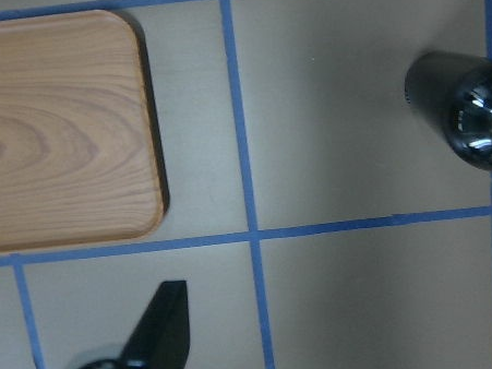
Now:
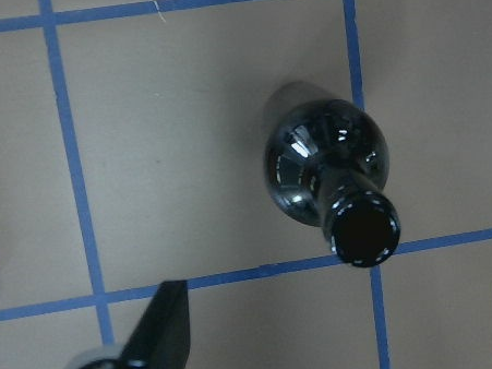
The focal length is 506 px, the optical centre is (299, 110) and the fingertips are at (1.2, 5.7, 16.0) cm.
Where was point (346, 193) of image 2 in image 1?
out of view
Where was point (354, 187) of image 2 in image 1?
out of view
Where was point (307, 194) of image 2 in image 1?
out of view
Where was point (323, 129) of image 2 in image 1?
out of view
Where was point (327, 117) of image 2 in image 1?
out of view
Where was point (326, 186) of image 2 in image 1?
out of view
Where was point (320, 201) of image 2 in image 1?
out of view
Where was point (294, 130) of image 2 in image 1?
[472, 90]
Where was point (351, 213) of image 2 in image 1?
out of view
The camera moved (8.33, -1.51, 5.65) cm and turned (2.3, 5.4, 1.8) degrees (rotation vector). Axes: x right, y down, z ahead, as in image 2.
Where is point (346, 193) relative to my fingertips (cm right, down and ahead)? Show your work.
In image 1: out of view, so can't triangulate
Depth by eye: about 19.6 cm
Right of the camera = (x - centre x) * depth / focal length = (346 - 299) * 19.6 / 506 = 1.8 cm
Down from the camera = (y - centre y) * depth / focal length = (193 - 110) * 19.6 / 506 = 3.2 cm
Offset = (right, down, depth) - fingertips = (1.8, 3.2, 19.6) - (1.2, 5.7, 16.0) = (0.6, -2.5, 3.6) cm
Would the fingertips close on that exact spot? no
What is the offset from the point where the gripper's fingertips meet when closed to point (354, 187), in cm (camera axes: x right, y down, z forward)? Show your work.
In image 1: out of view, so can't triangulate
Depth by eye: about 20.0 cm
Right of the camera = (x - centre x) * depth / focal length = (354 - 299) * 20.0 / 506 = 2.2 cm
Down from the camera = (y - centre y) * depth / focal length = (187 - 110) * 20.0 / 506 = 3.0 cm
Offset = (right, down, depth) - fingertips = (2.2, 3.0, 20.0) - (1.2, 5.7, 16.0) = (1.0, -2.7, 4.0) cm
Would the fingertips close on that exact spot? no
